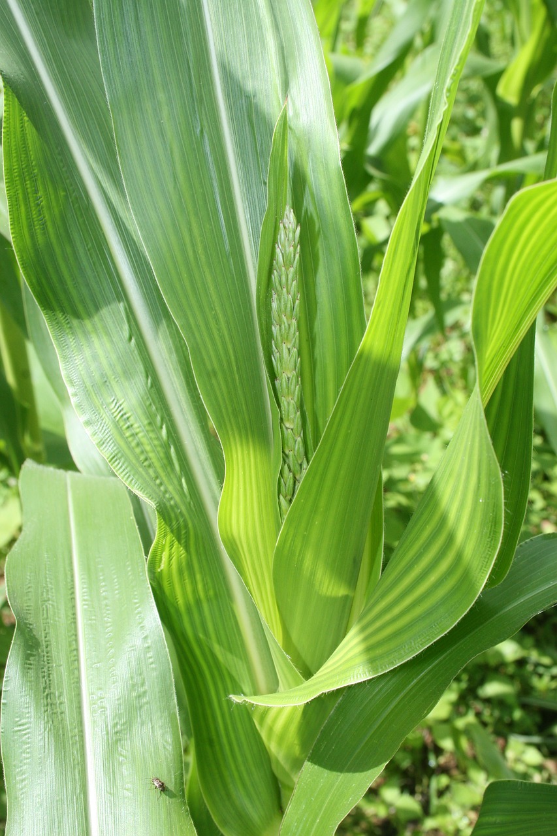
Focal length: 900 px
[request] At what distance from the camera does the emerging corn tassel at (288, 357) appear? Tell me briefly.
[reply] Maybe 49.3 centimeters.
